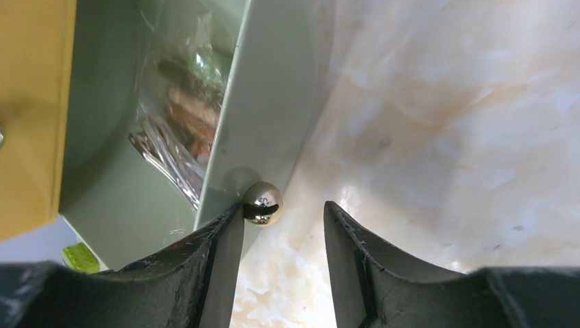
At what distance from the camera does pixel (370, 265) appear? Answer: Its depth is about 7.3 centimetres.
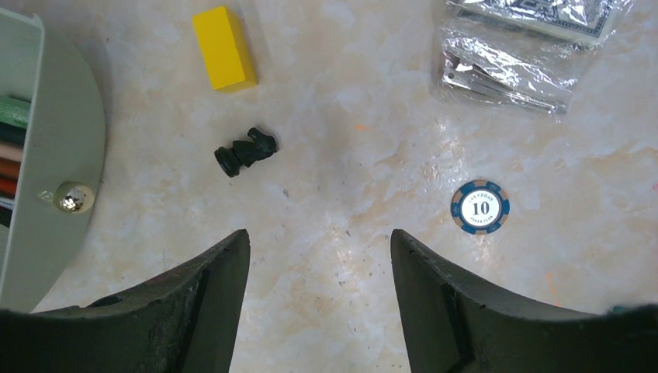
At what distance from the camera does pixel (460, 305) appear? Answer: Its depth is about 7.4 centimetres.
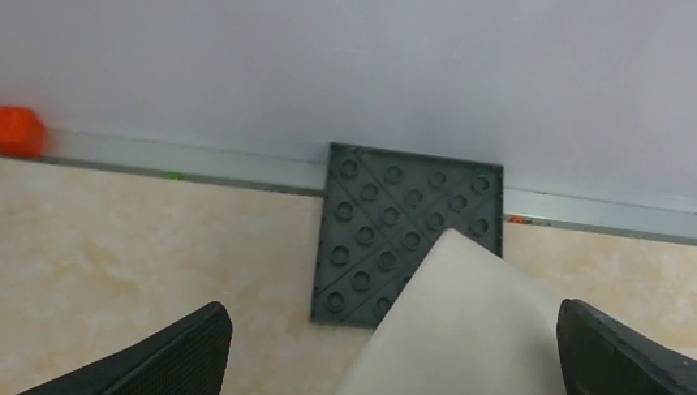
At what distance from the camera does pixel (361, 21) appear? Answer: Its depth is about 29.4 centimetres.
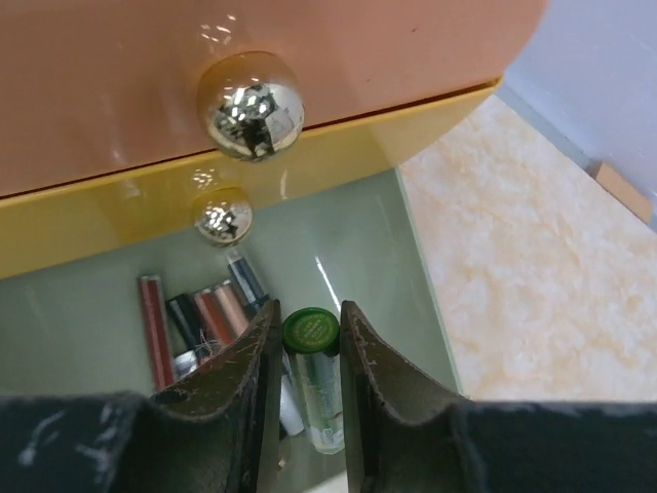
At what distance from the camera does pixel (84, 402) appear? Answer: Its depth is about 3.4 centimetres.
